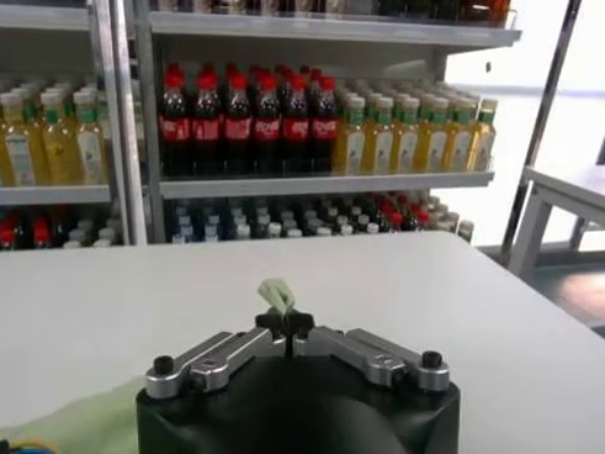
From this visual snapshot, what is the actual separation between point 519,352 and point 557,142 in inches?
77.64

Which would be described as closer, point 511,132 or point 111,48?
point 111,48

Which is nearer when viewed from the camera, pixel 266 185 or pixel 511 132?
pixel 266 185

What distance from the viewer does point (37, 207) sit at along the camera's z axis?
1.03m

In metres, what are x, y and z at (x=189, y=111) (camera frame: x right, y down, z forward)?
(-0.261, -0.263, 0.922)

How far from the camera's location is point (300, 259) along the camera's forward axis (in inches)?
19.39

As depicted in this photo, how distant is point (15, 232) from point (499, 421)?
104.6 centimetres

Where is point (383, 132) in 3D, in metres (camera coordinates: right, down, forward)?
(0.199, -0.233, 1.030)

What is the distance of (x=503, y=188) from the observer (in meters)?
1.90

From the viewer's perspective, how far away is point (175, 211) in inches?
46.22

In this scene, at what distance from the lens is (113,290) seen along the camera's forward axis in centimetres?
40.4

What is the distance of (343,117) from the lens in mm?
1039

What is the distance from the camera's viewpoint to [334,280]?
17.98 inches

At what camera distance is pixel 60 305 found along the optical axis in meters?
0.37

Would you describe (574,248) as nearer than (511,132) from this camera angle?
No

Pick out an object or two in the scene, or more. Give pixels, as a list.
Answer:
- small green tuft [276, 296]

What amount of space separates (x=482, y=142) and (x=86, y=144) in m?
0.98

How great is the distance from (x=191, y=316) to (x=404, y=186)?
0.83m
